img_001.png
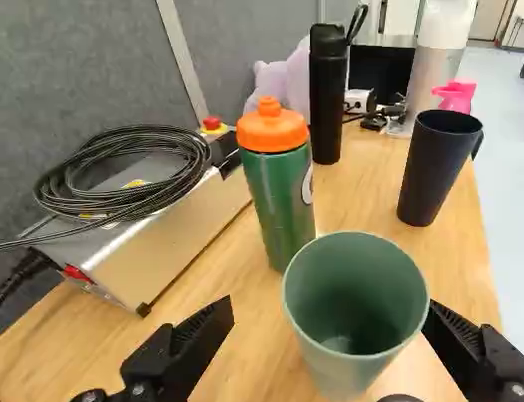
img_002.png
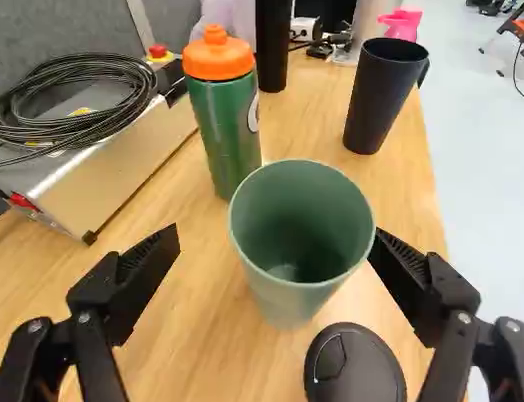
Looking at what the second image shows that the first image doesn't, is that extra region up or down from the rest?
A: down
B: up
A: down
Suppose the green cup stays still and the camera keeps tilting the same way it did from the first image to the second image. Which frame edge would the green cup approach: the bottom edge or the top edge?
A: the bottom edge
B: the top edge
B: the top edge
